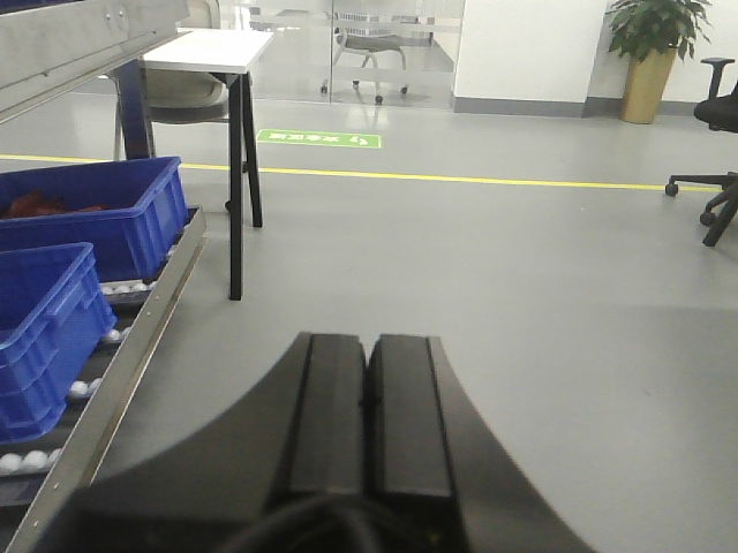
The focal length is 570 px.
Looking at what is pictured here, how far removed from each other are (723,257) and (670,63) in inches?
93.87

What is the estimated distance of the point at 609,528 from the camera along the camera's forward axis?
1146 mm

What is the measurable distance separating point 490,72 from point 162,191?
11.327 feet

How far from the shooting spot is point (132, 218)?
3.907 feet

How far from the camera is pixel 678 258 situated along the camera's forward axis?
2256 mm

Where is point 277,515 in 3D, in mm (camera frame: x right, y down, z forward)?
(-9, 32, 69)

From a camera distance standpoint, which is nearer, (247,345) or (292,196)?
(247,345)

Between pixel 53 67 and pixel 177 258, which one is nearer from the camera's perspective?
pixel 53 67

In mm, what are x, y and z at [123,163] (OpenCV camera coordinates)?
(-597, -227, 1471)

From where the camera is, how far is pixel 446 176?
2998 millimetres

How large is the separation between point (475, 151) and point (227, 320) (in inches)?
86.66

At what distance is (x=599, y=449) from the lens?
133.5cm

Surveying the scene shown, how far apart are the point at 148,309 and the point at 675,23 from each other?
4051mm

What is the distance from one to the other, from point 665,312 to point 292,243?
1.334m

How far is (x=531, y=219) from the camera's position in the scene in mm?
2542

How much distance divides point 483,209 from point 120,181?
1.648 metres

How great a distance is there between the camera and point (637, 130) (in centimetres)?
405.6

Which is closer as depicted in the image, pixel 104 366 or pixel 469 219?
pixel 104 366

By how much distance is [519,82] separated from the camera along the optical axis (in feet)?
13.944

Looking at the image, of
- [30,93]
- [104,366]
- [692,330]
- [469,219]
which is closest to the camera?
[30,93]

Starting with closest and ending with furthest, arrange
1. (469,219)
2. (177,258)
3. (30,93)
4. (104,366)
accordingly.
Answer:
1. (30,93)
2. (104,366)
3. (177,258)
4. (469,219)

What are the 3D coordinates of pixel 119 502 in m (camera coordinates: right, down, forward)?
(-0.027, 0.028, 0.064)

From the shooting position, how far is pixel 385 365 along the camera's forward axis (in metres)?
0.108
